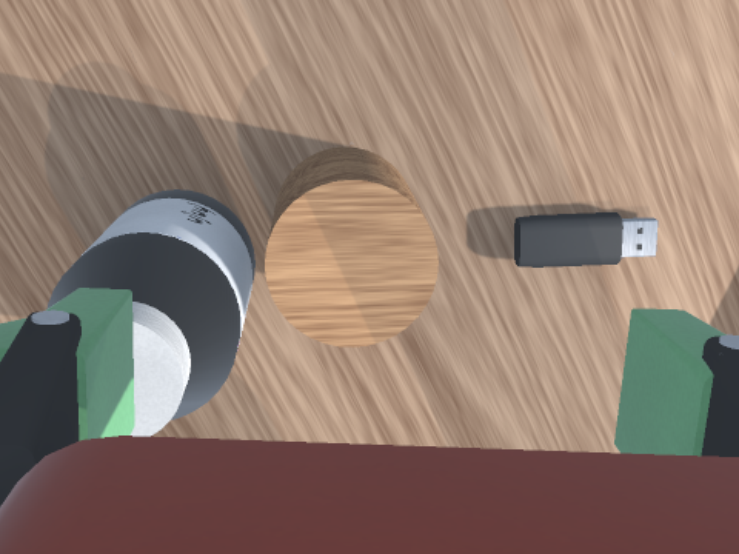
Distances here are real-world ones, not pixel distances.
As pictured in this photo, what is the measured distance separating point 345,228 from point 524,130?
86 mm

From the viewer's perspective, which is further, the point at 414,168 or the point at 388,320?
the point at 414,168

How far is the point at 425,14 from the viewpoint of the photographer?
283 mm

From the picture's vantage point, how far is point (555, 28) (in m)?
0.286

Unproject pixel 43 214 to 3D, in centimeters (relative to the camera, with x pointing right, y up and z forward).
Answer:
(-10.6, 2.0, 29.3)

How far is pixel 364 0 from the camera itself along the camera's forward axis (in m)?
0.281

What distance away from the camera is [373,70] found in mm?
286

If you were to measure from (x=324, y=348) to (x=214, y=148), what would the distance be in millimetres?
77

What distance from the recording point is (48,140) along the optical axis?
287mm

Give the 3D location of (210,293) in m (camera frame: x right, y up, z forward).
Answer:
(-0.040, -0.004, 0.226)

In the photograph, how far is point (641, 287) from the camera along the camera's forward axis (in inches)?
12.26

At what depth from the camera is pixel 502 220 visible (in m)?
0.302

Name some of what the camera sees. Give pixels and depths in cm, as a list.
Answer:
- cylinder (350, 250): 24.0 cm
- plug (582, 239): 29.5 cm
- bottle (174, 297): 21.8 cm

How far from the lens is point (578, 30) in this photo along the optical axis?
0.287 m

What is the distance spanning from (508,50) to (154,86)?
0.111 m

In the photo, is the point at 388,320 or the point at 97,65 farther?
the point at 97,65

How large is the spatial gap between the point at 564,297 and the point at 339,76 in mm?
105
